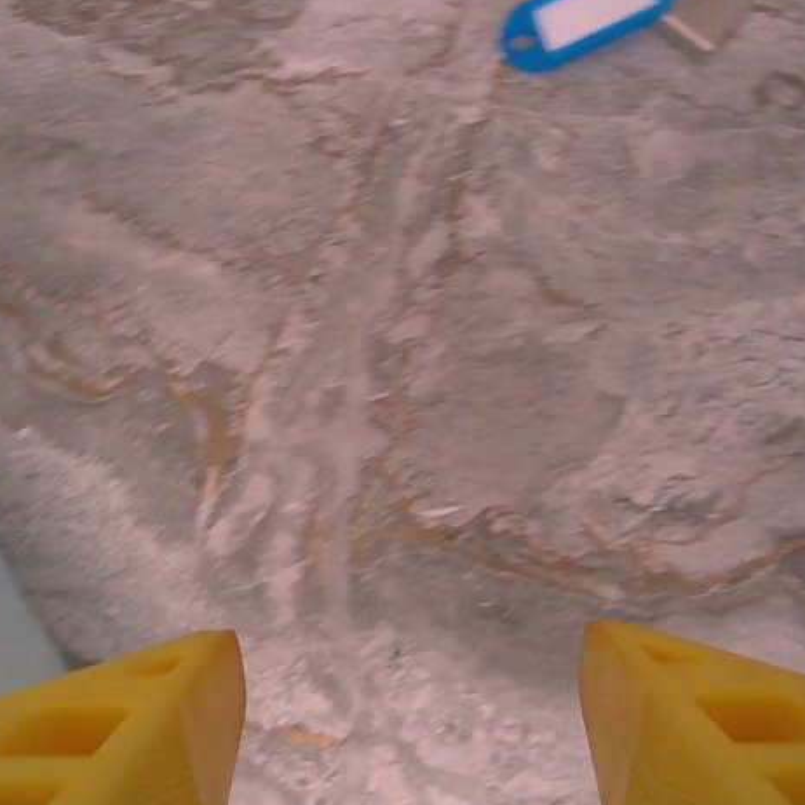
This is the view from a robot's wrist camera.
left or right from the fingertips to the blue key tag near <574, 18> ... right
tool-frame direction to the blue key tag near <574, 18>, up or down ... up
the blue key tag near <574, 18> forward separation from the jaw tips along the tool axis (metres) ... 0.143
